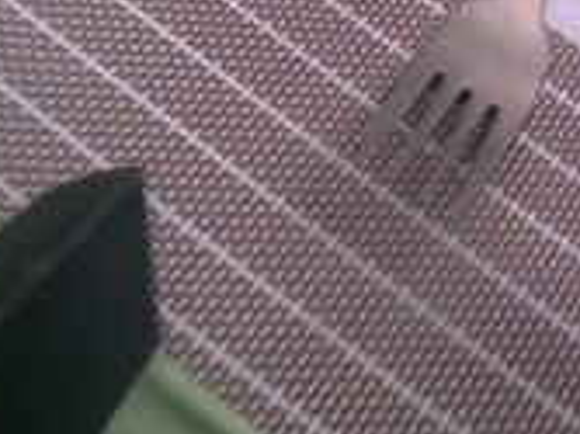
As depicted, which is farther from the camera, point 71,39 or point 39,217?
point 71,39

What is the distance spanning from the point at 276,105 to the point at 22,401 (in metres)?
0.08

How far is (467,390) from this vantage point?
0.399 feet

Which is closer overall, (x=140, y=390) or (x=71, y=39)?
(x=140, y=390)

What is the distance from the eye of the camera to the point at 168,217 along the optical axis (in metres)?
0.13

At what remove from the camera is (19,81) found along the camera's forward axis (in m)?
0.13

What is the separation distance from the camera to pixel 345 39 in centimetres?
13.9

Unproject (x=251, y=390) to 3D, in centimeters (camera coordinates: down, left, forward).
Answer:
(2.7, 0.5, 12.1)

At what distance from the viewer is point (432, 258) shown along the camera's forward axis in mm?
127

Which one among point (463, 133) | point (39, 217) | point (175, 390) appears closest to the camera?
point (39, 217)

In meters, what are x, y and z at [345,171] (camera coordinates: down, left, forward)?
(-0.008, -0.010, 0.131)

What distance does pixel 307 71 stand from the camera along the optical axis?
5.37 inches

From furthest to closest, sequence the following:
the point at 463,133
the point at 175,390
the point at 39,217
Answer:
the point at 463,133 > the point at 175,390 > the point at 39,217

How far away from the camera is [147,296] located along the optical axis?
0.10 m

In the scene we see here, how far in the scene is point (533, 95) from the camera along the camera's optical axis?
0.446 ft

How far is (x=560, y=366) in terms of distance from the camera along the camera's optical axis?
0.404 feet

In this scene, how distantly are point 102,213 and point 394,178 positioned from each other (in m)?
0.06

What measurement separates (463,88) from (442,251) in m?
0.03

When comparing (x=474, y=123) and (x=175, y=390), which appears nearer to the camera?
(x=175, y=390)

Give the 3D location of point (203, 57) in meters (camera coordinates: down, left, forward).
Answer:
(-0.029, 0.015, 0.136)

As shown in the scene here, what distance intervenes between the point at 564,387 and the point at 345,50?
7.1 centimetres

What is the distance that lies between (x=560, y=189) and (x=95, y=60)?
0.09 meters

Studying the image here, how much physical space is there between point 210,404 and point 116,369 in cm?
2.2
